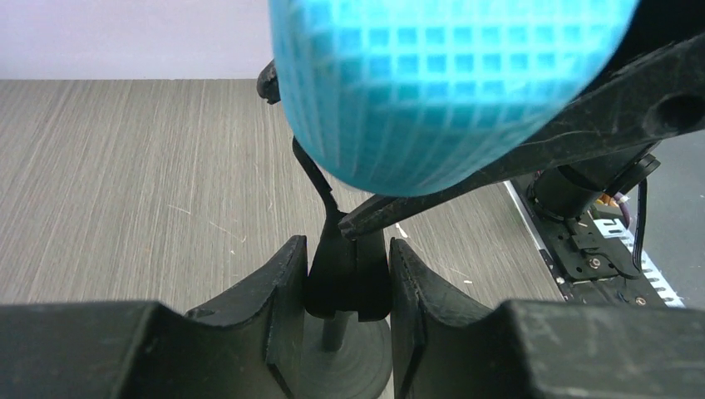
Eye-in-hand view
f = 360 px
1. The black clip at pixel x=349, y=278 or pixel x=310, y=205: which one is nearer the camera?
the black clip at pixel x=349, y=278
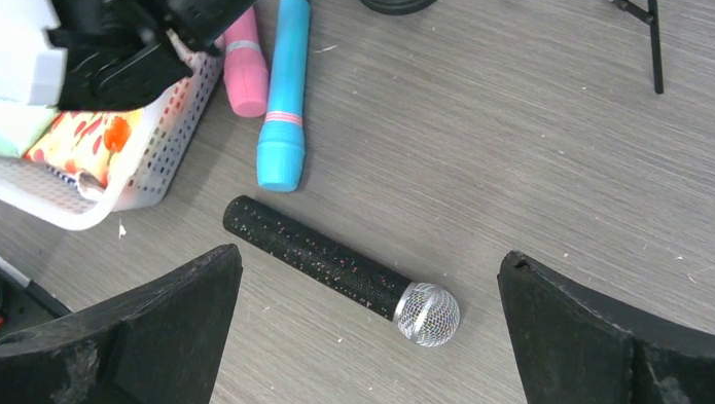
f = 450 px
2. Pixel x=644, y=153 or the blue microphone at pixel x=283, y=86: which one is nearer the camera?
pixel x=644, y=153
